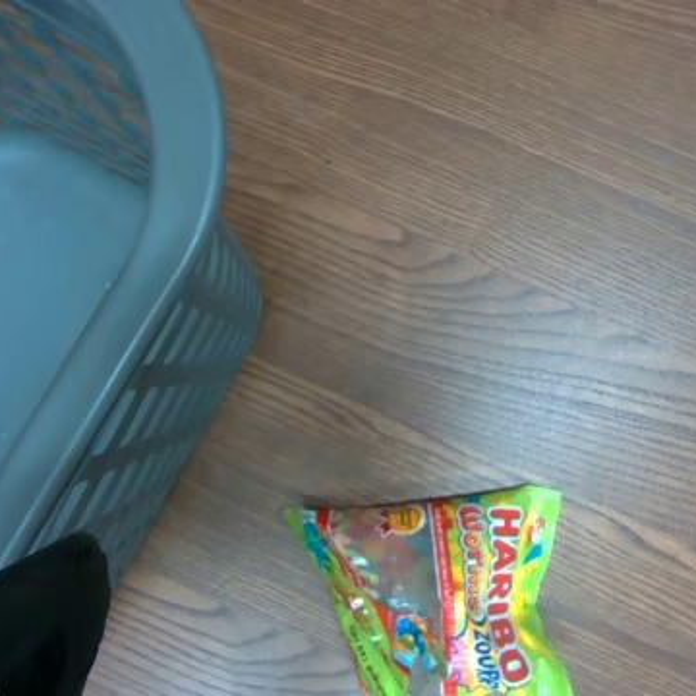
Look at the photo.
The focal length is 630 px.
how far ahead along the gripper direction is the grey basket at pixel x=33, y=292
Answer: 33.4cm
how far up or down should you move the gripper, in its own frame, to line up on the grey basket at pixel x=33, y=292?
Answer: Down by 8.1cm
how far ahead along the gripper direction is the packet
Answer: 21.9cm
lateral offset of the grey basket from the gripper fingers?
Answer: Left by 27.7cm
